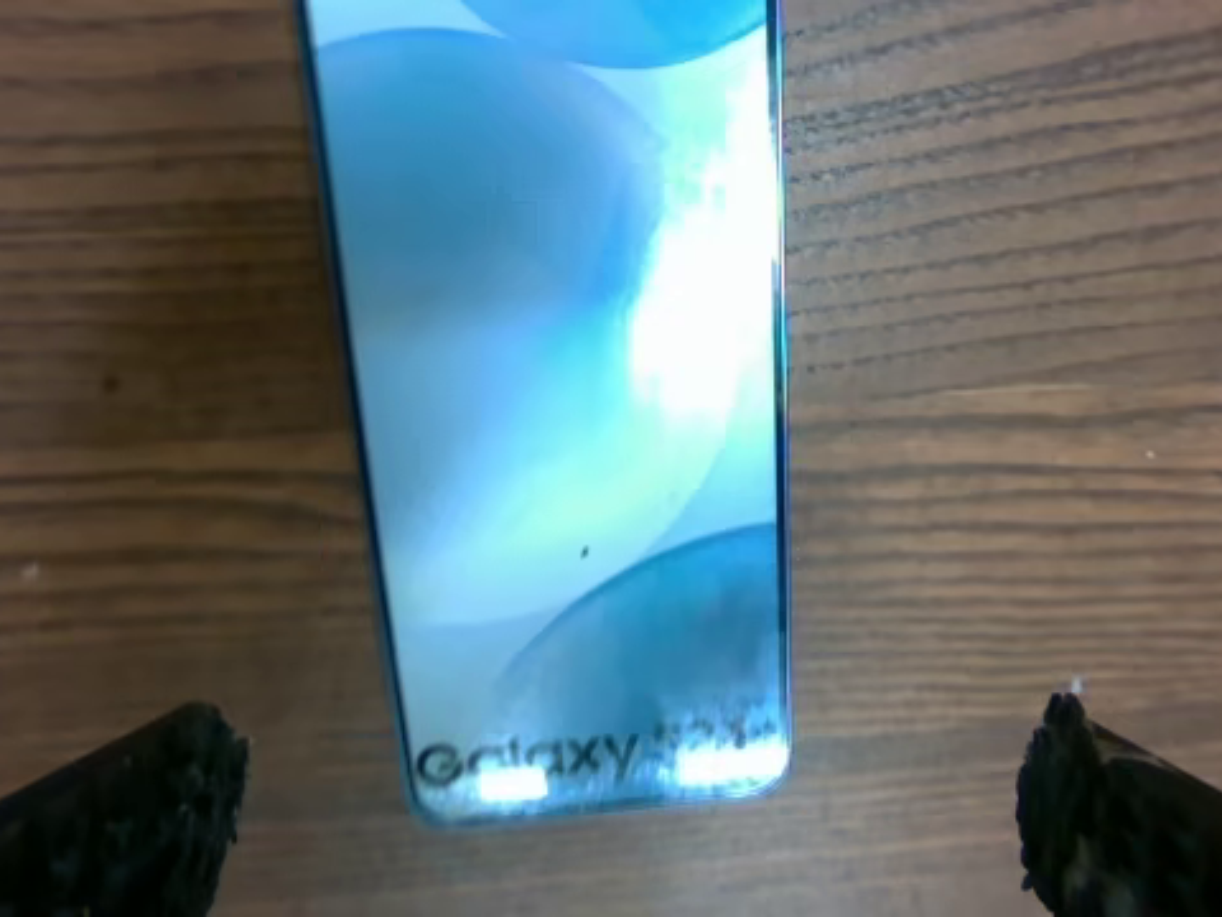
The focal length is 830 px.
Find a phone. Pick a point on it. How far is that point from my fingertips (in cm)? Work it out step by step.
Where the fingertips would meet: pixel (638, 753), depth ≈ 9.5 cm
Phone: pixel (551, 128), depth ≈ 13.2 cm
Forward = object depth − fingertip depth = 13.2 − 9.5 = 3.7 cm
Right of the fingertips ≈ -1.4 cm
Down from the fingertips ≈ -8.7 cm
Total distance = √(forward² + right² + down²) = √(3.7² + (-1.4)² + (-8.7)²) = 9.6 cm
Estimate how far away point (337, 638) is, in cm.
15.9
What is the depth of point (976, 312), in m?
0.157
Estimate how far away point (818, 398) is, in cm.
15.8
